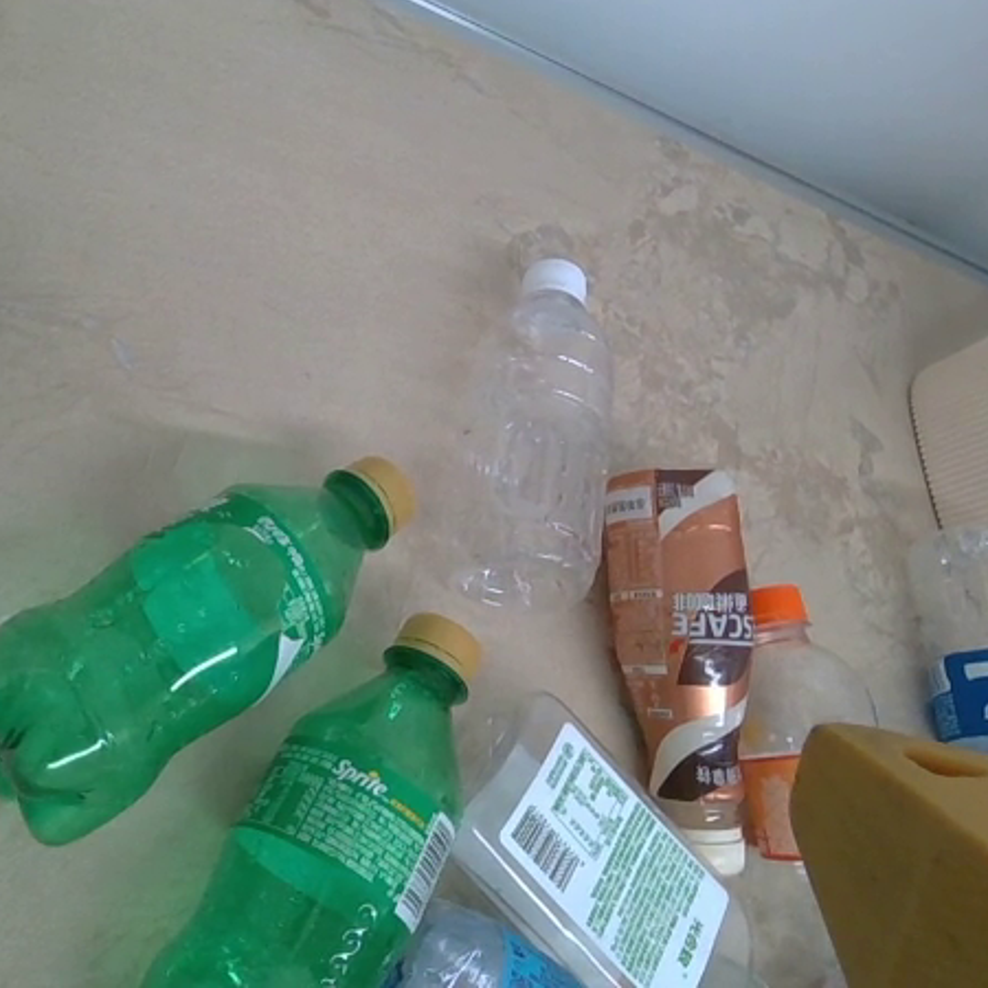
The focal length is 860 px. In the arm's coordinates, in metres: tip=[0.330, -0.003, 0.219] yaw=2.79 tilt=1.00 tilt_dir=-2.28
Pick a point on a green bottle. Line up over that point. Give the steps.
Green bottle: at (84, 692)
Going straight down, the gripper lands at: (82, 827)
Error right in the picture ~ -0.007 m
Error up in the picture ~ 0.031 m
Picture right, in the arm's axes = (cos(yaw), sin(yaw)) = (cos(2.79), sin(2.79)) = (-0.939, 0.344)
Picture up, in the arm's axes = (-sin(yaw), cos(yaw)) = (-0.344, -0.939)
Move = error right * picture right + error up * picture up = -0.007 * (-0.939, 0.344) + 0.031 * (-0.344, -0.939) = (-0.004, -0.032) m
Goal = tip + move = (0.330, -0.003) + (-0.004, -0.032) = (0.326, -0.035) m
Distance to move = sqrt((-0.004)**2 + (-0.032)**2) = 0.032 m
Lined up before the move (within 0.02 m)? 0.032 >= 0.02, so no
